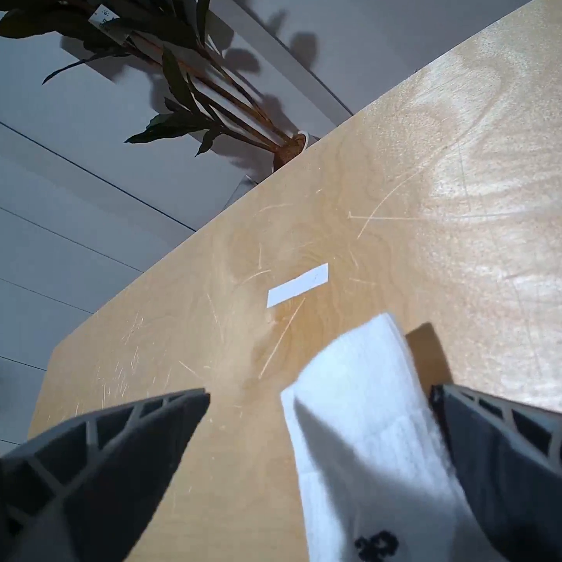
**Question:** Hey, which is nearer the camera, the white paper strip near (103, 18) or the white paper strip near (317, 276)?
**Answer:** The white paper strip near (317, 276) is closer to the camera.

